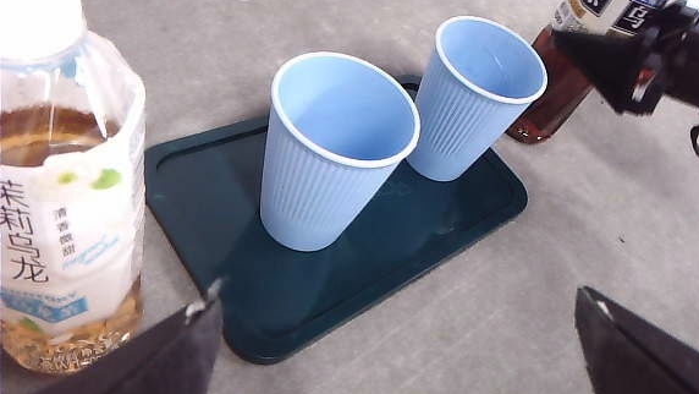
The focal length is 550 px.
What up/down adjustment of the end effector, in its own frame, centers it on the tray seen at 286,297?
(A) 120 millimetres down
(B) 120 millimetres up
(A) 120 millimetres down
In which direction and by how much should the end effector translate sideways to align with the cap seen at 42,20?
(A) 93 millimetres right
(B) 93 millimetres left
(B) 93 millimetres left
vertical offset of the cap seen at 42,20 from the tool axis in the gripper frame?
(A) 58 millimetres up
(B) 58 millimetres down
(A) 58 millimetres up
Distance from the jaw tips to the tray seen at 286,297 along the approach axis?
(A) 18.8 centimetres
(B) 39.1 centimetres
(A) 18.8 centimetres
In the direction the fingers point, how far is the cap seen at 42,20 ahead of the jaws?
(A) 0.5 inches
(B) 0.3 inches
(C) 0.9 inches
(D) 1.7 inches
(D) 1.7 inches
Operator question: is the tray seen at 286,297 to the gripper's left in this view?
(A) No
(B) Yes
(B) Yes
